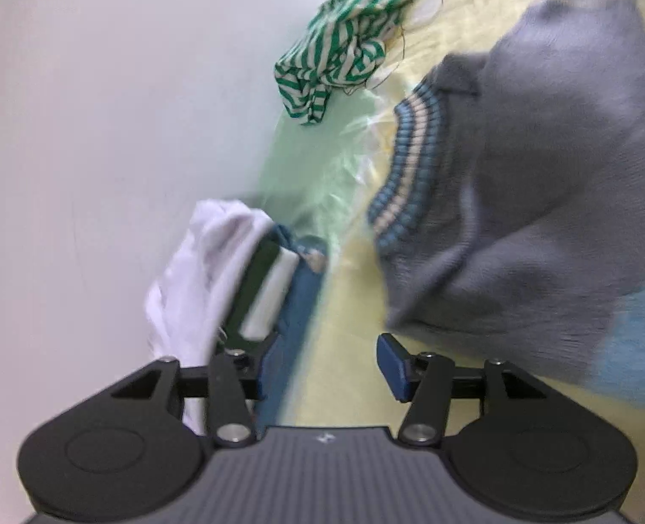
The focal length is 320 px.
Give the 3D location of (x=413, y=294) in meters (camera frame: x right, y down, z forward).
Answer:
(0.058, 0.021, 0.198)

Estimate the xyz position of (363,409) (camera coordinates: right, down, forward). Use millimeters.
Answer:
(33, 119, 236)

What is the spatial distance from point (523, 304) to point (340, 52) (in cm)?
33.4

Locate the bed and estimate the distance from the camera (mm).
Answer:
[345,287], 289 mm

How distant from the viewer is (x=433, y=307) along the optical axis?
0.185 meters

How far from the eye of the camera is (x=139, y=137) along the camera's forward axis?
372mm

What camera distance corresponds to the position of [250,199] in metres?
0.489

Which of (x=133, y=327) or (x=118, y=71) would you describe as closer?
(x=118, y=71)

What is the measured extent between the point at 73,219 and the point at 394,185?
41.8 centimetres

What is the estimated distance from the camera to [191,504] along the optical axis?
38 mm

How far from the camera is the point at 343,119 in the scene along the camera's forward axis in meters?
0.358

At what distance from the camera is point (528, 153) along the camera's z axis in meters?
0.152

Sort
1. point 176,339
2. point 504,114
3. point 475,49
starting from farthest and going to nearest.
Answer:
point 176,339
point 475,49
point 504,114

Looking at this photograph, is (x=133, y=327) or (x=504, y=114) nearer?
(x=504, y=114)

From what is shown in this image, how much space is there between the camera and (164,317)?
0.315 metres

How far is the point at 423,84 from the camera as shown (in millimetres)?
237

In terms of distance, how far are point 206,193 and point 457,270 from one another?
389 millimetres

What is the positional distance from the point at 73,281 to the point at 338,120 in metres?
0.431
